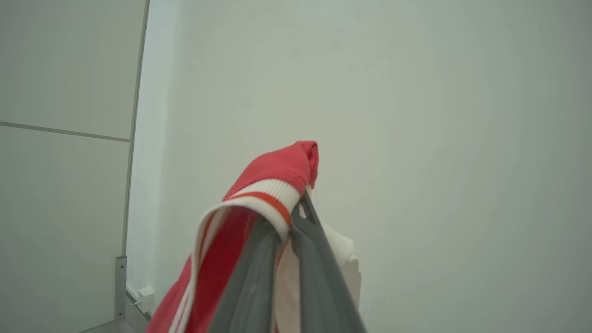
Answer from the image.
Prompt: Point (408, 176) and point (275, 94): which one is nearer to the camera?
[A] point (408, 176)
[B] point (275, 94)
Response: [A]

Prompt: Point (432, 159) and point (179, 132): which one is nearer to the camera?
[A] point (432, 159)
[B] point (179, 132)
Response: [A]

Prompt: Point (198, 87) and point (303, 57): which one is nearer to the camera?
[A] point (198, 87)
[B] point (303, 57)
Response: [B]

